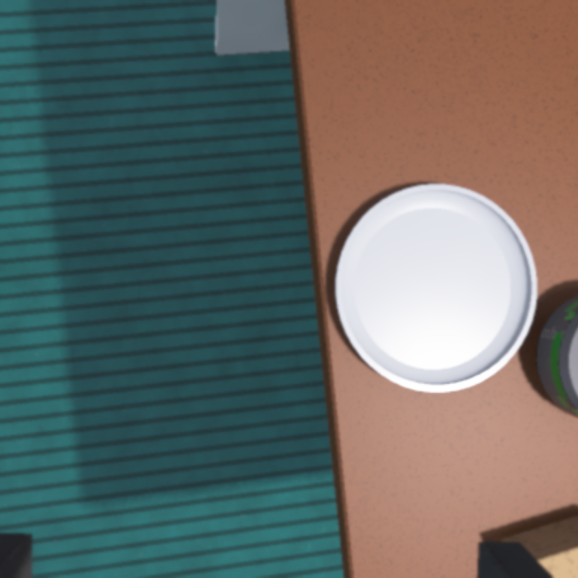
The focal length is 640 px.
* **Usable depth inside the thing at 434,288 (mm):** 8
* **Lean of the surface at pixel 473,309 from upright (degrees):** 90
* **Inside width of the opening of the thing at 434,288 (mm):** 124
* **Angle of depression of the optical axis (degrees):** 83
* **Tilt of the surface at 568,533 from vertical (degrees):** 0
